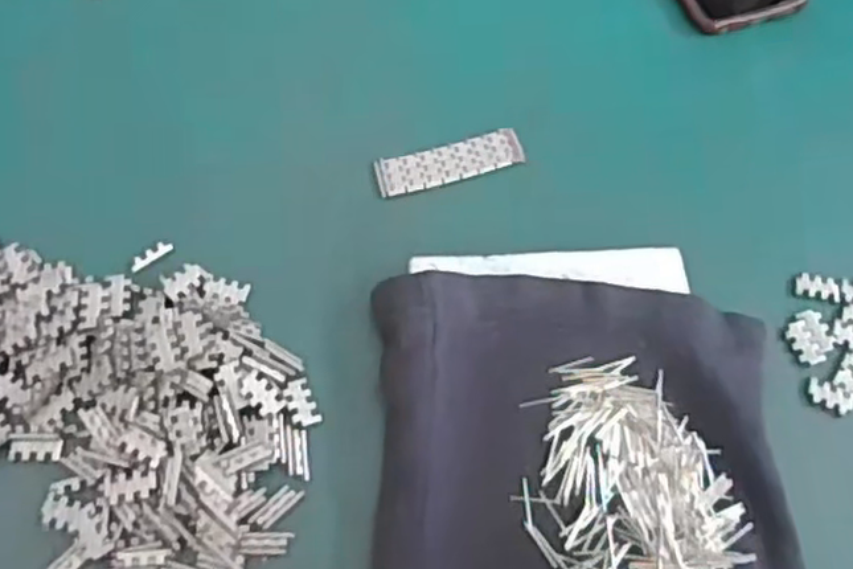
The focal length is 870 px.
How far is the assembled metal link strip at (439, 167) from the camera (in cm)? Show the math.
Opposite edges: (375, 182), (521, 145)
Physical size: about 8.1 cm
Size in pixels = sqrt((521 - 375)^2 + (182 - 145)^2) = 151 px
Distance from the camera = focal length * physical size / size in pixels = 870 * 8.1 / 151 = 46.7 cm
